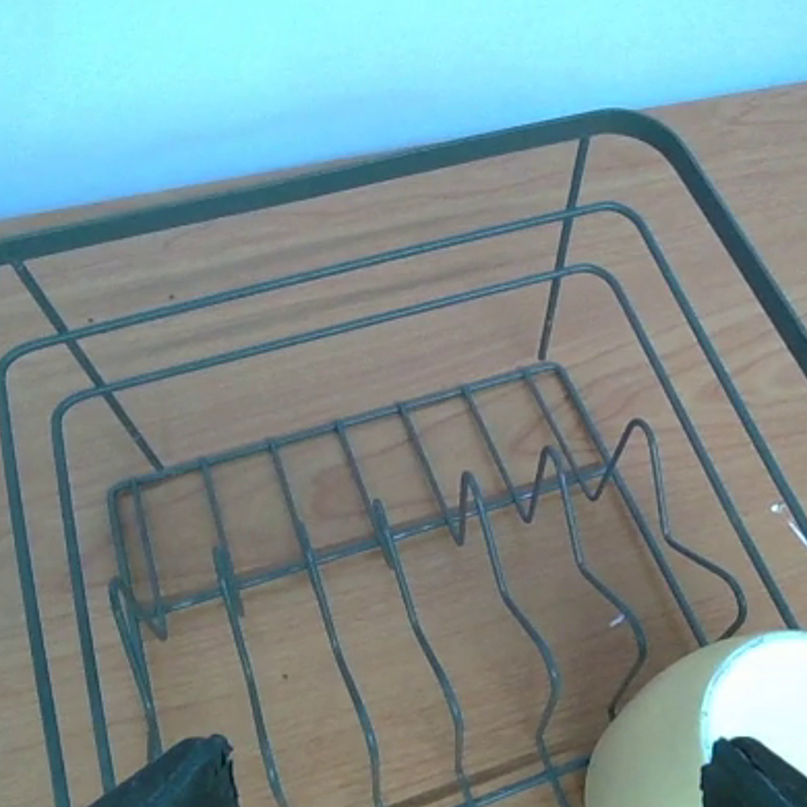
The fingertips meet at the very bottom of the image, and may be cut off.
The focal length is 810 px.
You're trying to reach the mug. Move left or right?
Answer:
Right.
